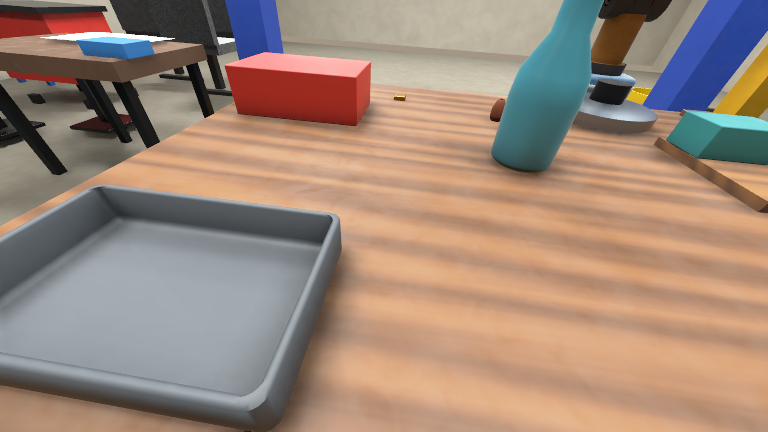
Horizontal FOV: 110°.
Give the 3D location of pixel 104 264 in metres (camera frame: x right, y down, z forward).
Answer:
(-0.220, 0.038, 0.214)

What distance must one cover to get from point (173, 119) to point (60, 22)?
39.91 inches

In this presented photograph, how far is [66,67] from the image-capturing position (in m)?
1.196

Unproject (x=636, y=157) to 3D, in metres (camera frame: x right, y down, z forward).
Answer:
(0.410, -0.095, 0.440)

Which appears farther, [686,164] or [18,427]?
[686,164]

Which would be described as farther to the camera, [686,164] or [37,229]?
[686,164]

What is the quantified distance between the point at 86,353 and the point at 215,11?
12.807 ft

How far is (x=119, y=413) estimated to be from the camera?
144 mm

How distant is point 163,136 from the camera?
2161 millimetres

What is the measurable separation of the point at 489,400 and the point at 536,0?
859.4 centimetres

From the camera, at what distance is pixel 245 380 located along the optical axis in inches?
6.14

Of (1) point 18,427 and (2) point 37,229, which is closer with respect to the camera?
(1) point 18,427

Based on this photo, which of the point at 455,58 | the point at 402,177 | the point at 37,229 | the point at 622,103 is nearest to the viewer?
the point at 37,229

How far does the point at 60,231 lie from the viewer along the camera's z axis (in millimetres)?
212

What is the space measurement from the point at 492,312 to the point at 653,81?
7.488m

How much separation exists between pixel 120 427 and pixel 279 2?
9.055 meters

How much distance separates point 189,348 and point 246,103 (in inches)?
17.08

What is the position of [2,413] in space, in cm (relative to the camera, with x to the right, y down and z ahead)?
(-19.9, 10.3, 14.2)

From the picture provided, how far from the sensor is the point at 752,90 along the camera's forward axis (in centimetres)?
252.2

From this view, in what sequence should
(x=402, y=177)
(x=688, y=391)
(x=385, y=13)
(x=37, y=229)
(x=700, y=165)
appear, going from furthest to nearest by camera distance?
(x=385, y=13) > (x=700, y=165) > (x=402, y=177) > (x=37, y=229) > (x=688, y=391)

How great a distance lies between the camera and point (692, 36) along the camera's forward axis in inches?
63.65

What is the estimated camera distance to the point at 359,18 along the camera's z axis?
6.853m

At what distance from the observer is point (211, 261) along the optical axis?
22.2cm
